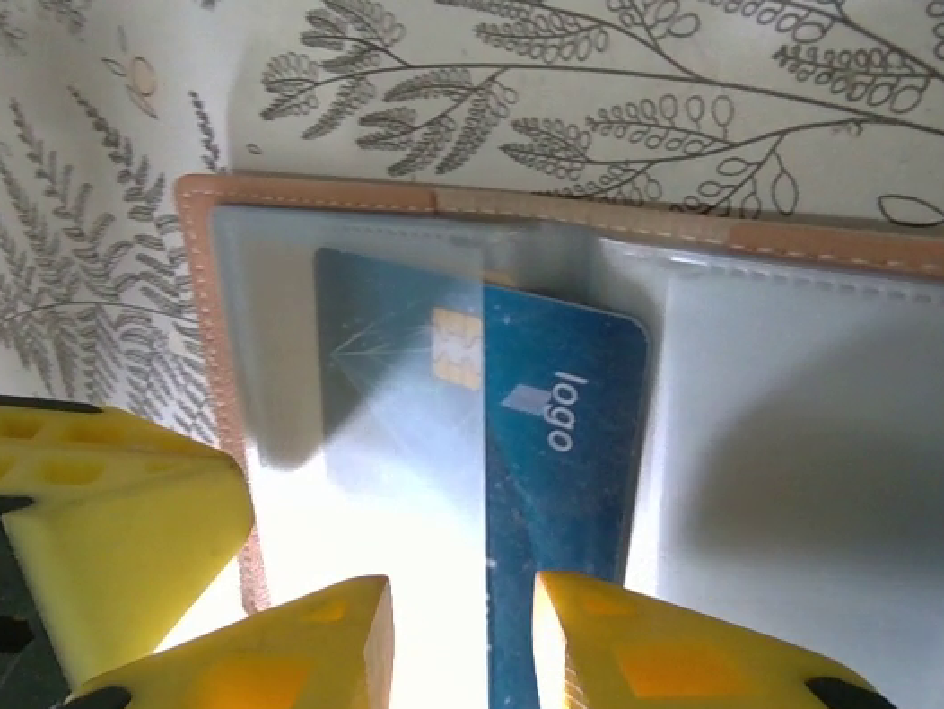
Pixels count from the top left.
With depth held fixed, what translation aligns the gripper with the credit card at (564, 372)? Right: 1.3 cm; up: 2.9 cm
How far forward must the end effector still travel before its fingertips draw level with the credit card at (564, 372)? 1.2 cm
